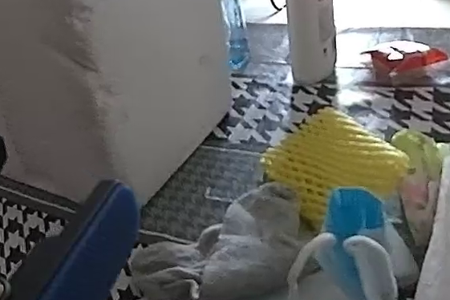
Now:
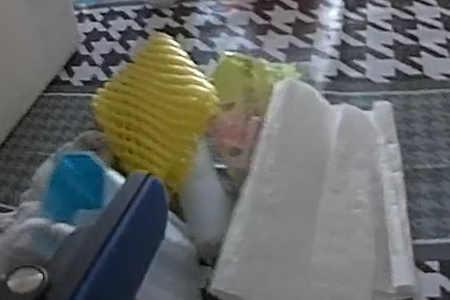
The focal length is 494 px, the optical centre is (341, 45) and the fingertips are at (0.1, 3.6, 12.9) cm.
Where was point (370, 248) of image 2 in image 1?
out of view
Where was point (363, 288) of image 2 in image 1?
out of view
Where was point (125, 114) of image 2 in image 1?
[303, 171]
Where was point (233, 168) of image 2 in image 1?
[417, 220]
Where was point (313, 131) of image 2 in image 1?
out of view
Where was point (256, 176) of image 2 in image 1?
[443, 224]
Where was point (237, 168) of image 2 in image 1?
[421, 219]
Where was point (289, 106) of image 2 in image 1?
out of view
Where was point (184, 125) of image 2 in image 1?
[376, 183]
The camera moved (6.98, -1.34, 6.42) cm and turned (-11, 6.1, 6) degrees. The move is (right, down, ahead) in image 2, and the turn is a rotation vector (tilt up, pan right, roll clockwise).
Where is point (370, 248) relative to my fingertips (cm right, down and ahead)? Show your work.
Same point in image 1: out of view, so can't triangulate
Depth by eye ≈ 19.0 cm
Right of the camera ≈ 1.2 cm
Down from the camera ≈ 8.3 cm
From the fingertips = (right, down, depth) - fingertips = (1.2, 8.3, 19.0) - (0.1, 3.6, 12.9) = (1.1, 4.7, 6.1) cm
Would closing now pinch that exact spot? no
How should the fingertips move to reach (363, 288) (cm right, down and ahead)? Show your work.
Same point in image 1: out of view, so can't triangulate
Depth by eye ≈ 17.7 cm
Right of the camera ≈ 0.9 cm
Down from the camera ≈ 9.6 cm
From the fingertips = (right, down, depth) - fingertips = (0.9, 9.6, 17.7) - (0.1, 3.6, 12.9) = (0.8, 6.0, 4.8) cm
Would closing now pinch that exact spot? no
